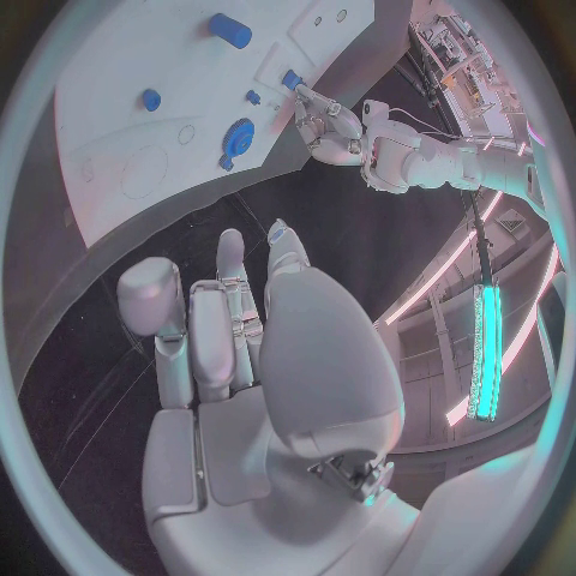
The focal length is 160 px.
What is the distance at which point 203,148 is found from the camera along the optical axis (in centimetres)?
18.9

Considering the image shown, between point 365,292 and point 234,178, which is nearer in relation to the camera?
point 234,178

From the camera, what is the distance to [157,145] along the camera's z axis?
0.12m

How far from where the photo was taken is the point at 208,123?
159 millimetres

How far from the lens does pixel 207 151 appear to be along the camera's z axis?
0.20 meters

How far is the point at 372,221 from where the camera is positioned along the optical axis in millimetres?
802

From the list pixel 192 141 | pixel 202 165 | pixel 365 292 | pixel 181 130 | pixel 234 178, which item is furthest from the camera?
pixel 365 292

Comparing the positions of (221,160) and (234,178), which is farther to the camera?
(234,178)

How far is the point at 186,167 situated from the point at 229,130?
8.1 cm

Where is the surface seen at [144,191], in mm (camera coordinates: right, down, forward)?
(-180, -101, 153)

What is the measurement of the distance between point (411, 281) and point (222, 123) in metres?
1.19

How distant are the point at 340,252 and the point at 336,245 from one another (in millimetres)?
42

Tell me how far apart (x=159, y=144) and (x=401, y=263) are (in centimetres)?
114.9

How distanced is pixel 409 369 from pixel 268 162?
3.03 metres

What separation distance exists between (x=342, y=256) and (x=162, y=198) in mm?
904

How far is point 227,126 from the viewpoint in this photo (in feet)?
0.62

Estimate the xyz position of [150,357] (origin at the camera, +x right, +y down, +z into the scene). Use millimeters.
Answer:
(-602, 256, 571)

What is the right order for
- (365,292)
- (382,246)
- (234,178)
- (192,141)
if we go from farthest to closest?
(365,292) → (382,246) → (234,178) → (192,141)

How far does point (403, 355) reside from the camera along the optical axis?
2253mm

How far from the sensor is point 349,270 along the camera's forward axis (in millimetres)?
946

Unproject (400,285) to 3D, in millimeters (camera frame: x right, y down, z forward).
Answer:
(793, -12, 919)

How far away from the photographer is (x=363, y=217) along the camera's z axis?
0.81 m

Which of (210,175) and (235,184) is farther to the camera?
(235,184)
